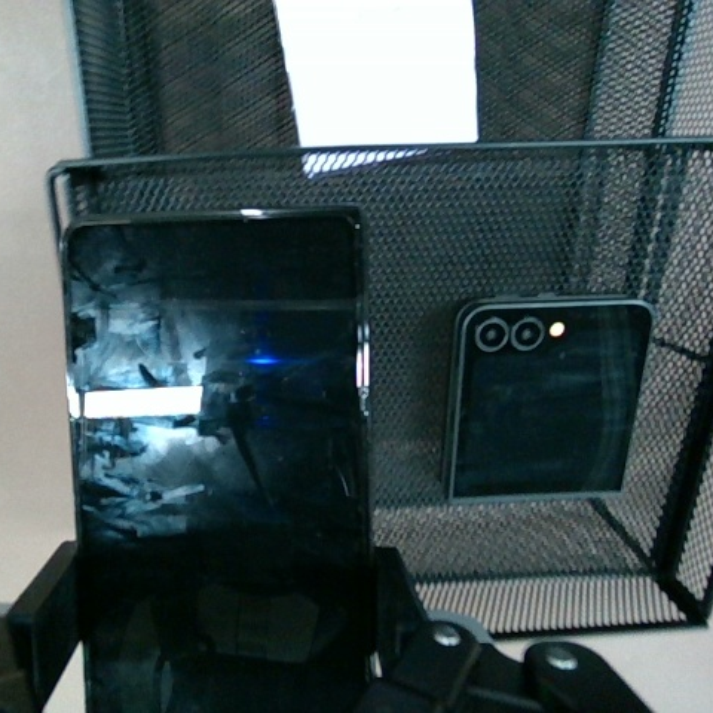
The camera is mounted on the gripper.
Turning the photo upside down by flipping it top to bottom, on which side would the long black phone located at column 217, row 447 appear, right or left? Left
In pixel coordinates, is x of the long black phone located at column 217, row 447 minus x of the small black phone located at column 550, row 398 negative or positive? Negative
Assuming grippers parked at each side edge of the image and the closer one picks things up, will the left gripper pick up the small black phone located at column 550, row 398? No
